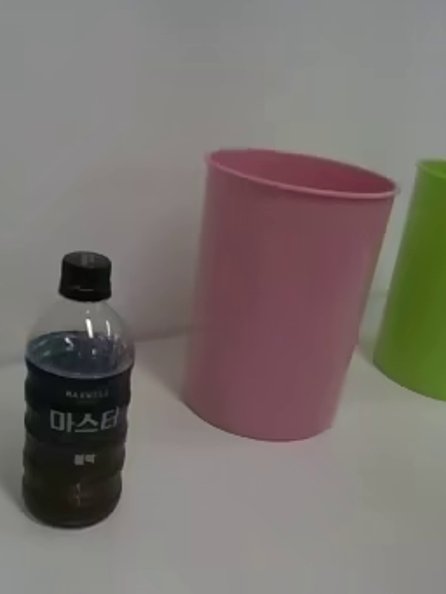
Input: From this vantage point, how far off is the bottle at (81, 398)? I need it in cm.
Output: 41.2 centimeters.
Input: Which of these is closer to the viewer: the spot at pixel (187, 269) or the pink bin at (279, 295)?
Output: The pink bin at (279, 295).
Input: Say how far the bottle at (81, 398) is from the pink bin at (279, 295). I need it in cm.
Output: 19.7 centimeters.
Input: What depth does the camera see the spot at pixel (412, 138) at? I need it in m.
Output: 0.882 meters.
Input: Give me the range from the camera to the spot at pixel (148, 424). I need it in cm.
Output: 59.8 centimeters.
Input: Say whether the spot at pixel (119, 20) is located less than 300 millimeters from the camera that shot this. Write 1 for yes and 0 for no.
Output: 0
